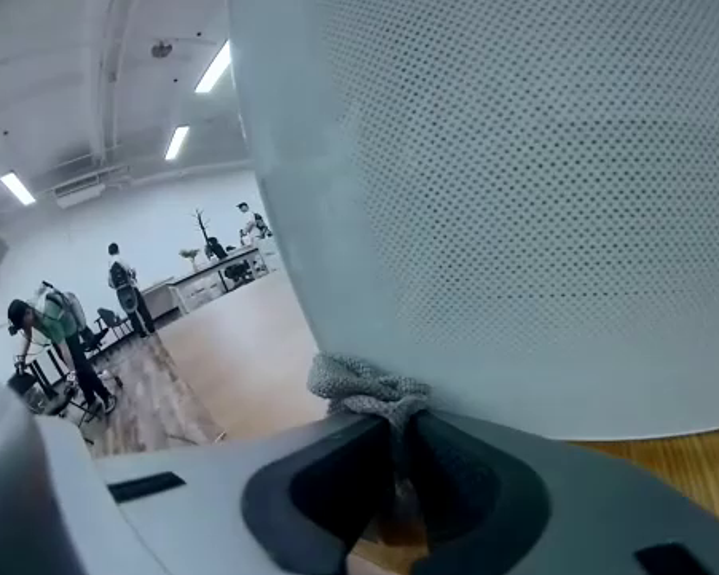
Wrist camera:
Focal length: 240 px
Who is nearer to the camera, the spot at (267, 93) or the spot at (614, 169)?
spot at (614, 169)
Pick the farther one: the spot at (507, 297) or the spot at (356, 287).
spot at (356, 287)
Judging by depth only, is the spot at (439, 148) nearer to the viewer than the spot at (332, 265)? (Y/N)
Y
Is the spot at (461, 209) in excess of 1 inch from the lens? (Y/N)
Y
